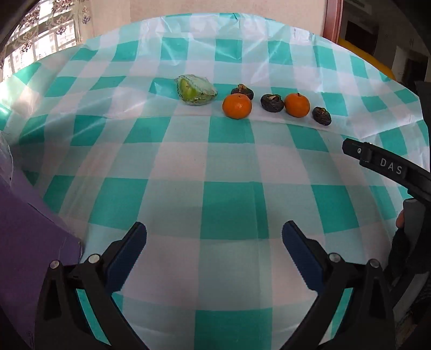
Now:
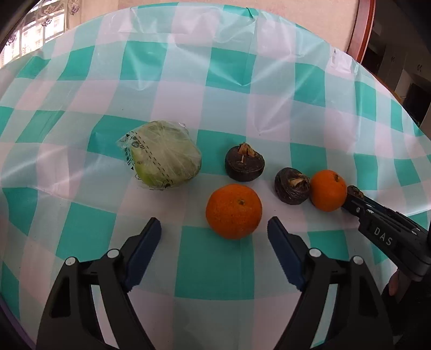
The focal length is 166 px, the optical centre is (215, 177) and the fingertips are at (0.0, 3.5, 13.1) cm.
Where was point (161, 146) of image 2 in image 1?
[197, 81]
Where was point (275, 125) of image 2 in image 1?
[259, 78]
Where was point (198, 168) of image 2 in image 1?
[216, 94]
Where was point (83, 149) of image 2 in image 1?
[146, 91]
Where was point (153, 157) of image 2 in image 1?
[194, 84]
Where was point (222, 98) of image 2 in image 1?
[225, 67]
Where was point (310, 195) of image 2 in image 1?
[285, 107]
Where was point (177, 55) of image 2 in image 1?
[195, 45]
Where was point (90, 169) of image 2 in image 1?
[150, 100]
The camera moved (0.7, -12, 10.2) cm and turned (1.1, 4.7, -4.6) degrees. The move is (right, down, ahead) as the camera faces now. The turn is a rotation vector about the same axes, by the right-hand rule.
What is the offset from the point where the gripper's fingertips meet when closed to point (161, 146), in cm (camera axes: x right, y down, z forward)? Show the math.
Match in image 1: (197, 81)
Lens distortion: too large to triangulate
Estimated depth ≈ 12.2 cm
Right of the camera ≈ -4.1 cm
Down from the camera ≈ -2.4 cm
From the fingertips = (right, down, depth) - fingertips = (-4.1, -2.4, 12.2) - (0.0, 3.5, 13.1) = (-4.1, -5.9, -0.9) cm
Would the fingertips close on that exact spot? no
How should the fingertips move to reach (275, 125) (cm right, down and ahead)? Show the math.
Match in image 1: (259, 78)
Lens distortion: too large to triangulate
Estimated depth ≈ 19.0 cm
Right of the camera ≈ 7.5 cm
Down from the camera ≈ -6.4 cm
From the fingertips = (right, down, depth) - fingertips = (7.5, -6.4, 19.0) - (0.0, 3.5, 13.1) = (7.5, -9.9, 5.9) cm
Would the fingertips close on that exact spot? no
